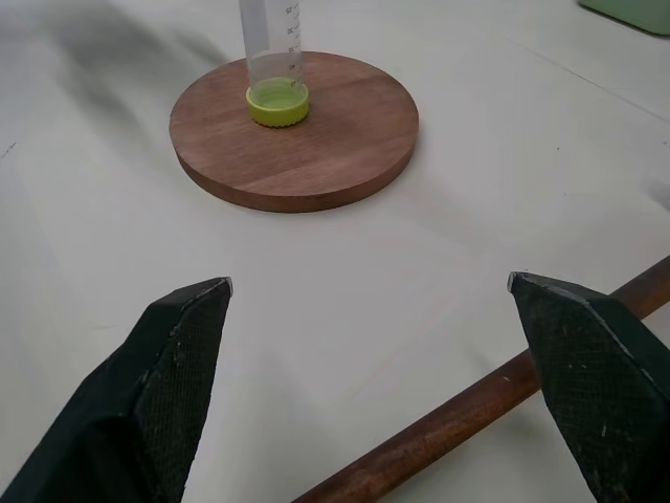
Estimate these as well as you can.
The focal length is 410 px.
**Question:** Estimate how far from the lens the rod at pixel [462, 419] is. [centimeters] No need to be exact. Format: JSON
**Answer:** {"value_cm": 12}

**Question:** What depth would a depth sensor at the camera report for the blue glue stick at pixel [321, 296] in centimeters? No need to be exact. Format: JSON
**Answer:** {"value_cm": null}

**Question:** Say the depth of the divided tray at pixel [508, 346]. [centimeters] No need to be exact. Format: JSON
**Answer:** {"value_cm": null}

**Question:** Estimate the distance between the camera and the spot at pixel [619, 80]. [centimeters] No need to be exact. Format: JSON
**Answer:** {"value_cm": 31}

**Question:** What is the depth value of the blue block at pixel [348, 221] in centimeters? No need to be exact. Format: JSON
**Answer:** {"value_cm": null}

